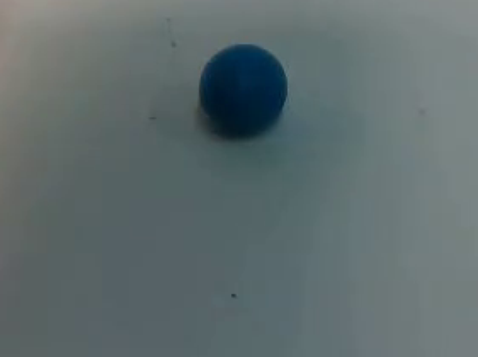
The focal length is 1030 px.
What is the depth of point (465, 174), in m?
0.51
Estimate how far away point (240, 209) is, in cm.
50.2
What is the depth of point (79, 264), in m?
0.49
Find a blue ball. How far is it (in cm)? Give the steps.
Position in the image: (242, 84)
Edge pixels: (243, 45), (243, 136)
Apparent size = 136 - 45 = 91 px
Physical size ≈ 4.6 cm
Distance = focal length * physical size / apparent size = 1030 * 4.6 / 91 = 52.1 cm
